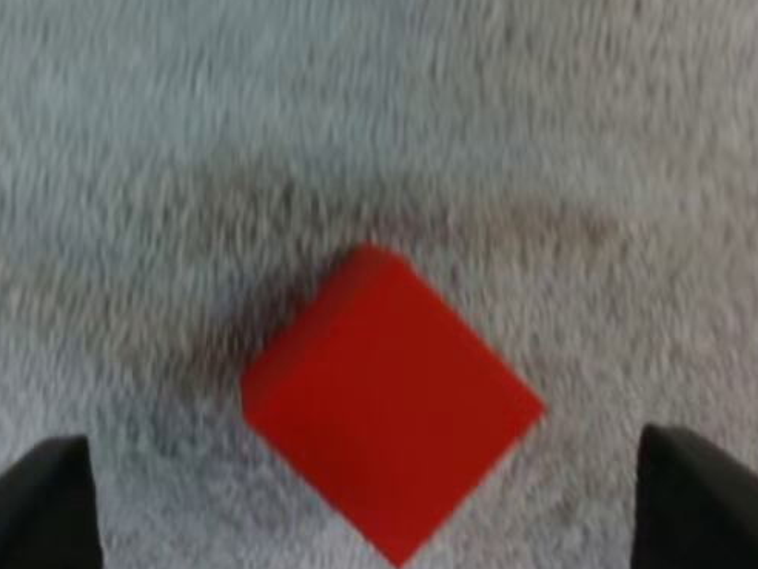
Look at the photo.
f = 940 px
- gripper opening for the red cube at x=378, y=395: 1.8 inches
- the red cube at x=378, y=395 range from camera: 6.4 inches
